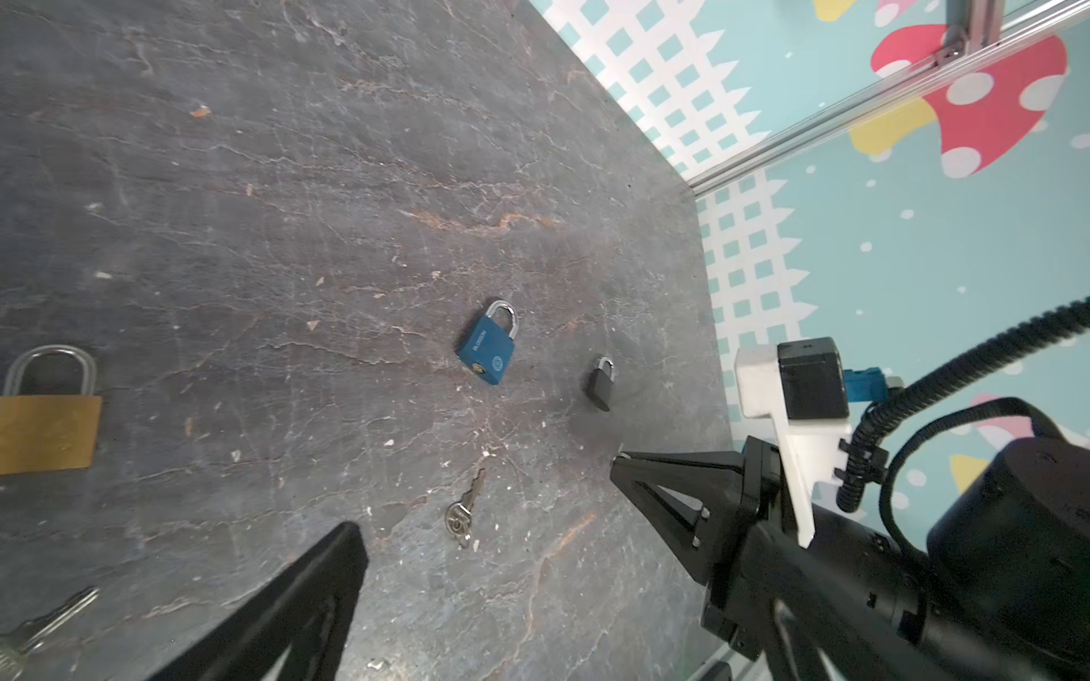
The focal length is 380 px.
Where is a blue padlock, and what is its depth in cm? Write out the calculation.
Location: (486, 350)
Edges: (473, 327), (512, 351)
Size in pixels = √((512 - 473)² + (351 - 327)²) = 46 px
True size ≈ 3.6 cm
Distance = focal length × true size / size in pixels = 380 × 3.6 / 46 = 29.7 cm
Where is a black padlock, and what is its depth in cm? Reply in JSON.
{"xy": [599, 389], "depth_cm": 38.0}
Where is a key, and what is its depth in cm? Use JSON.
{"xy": [460, 512], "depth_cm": 24.9}
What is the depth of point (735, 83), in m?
0.628
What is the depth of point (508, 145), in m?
0.372
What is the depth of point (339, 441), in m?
0.207
